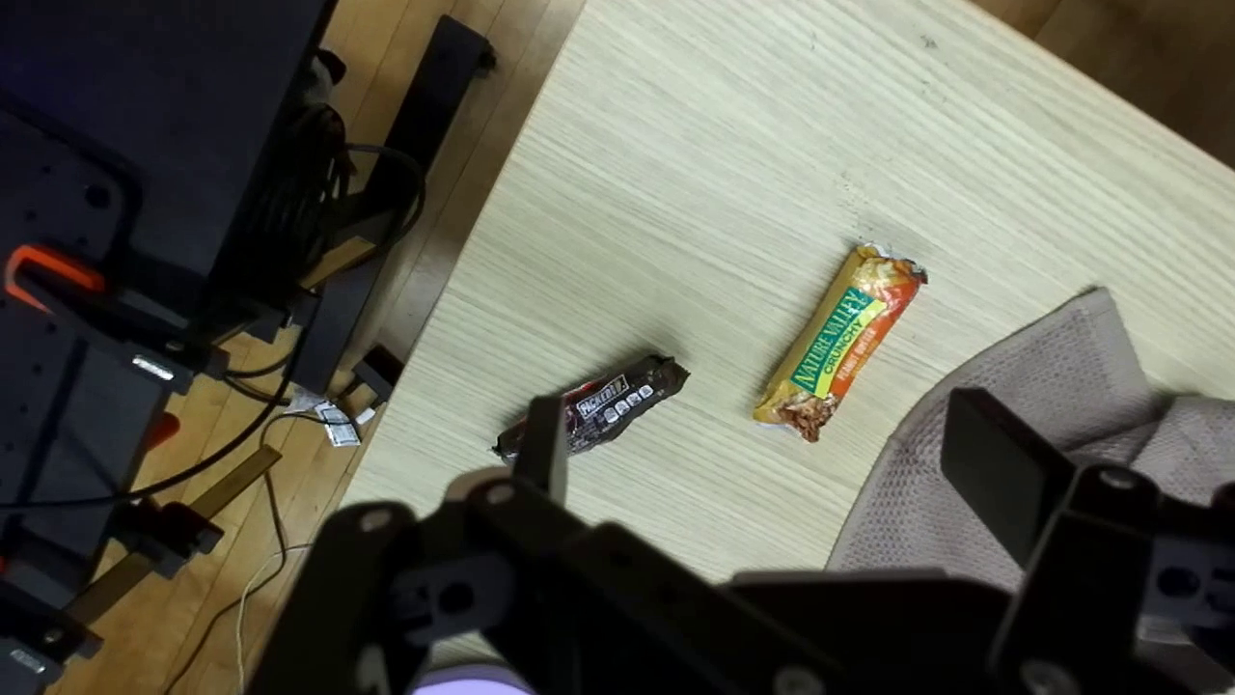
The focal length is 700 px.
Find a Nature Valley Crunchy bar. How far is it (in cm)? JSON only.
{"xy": [839, 343], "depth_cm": 40.9}
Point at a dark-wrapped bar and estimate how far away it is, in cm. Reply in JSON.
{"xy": [617, 402], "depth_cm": 41.5}
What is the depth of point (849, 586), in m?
0.093
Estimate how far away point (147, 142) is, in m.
0.346
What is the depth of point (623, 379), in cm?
41.6
